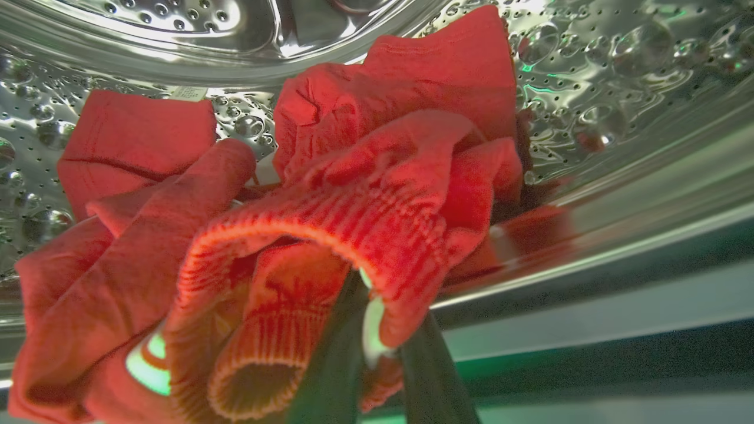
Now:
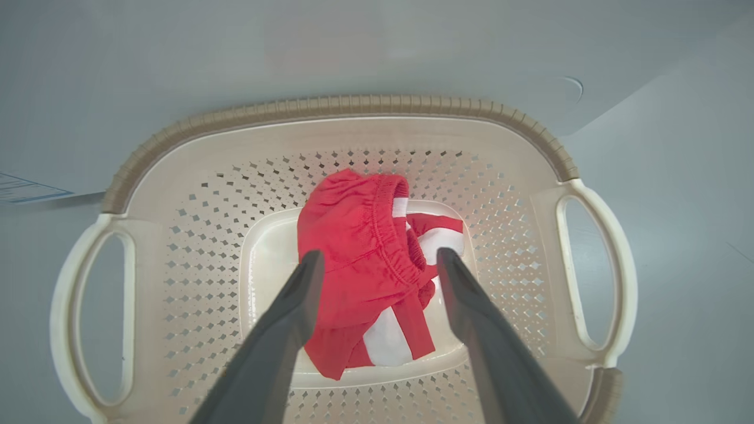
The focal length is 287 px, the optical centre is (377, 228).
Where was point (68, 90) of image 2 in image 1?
out of view
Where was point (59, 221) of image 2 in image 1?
out of view
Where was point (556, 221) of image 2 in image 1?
out of view
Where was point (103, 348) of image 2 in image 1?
out of view
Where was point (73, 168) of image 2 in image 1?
out of view
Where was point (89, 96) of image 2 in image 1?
out of view
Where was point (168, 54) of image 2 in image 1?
out of view
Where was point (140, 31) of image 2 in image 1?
out of view
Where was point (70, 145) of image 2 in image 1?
out of view
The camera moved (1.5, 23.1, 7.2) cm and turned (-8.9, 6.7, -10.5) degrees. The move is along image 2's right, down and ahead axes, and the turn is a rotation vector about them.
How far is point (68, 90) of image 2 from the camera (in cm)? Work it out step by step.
Match in image 1: out of view, so can't triangulate
Estimated depth ≈ 13.7 cm
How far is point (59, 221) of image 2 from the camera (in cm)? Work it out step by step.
Match in image 1: out of view, so can't triangulate
Estimated depth ≈ 27.1 cm
